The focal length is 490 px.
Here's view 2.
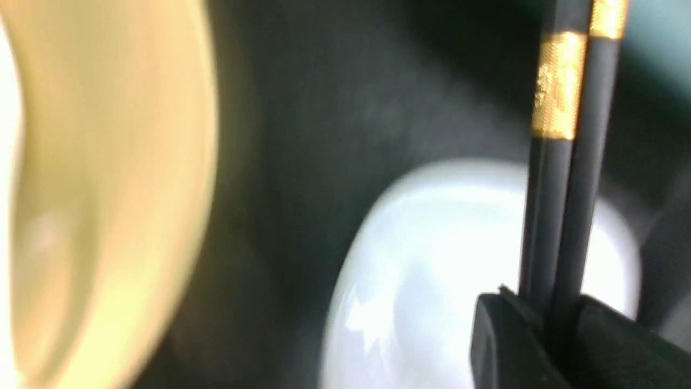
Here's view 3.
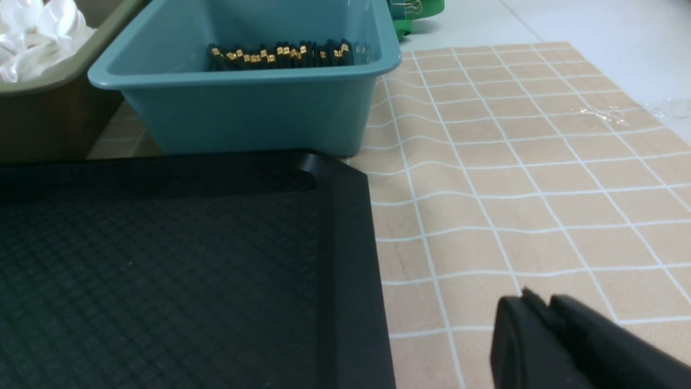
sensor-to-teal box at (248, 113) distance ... 37.3 cm
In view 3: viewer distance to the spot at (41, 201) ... 37.5 cm
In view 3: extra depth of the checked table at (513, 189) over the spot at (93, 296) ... 6.1 cm
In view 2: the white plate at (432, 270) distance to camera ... 22.8 cm
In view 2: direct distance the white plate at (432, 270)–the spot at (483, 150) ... 6.2 cm
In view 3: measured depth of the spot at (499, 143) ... 40.6 cm
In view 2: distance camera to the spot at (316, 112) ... 23.4 cm
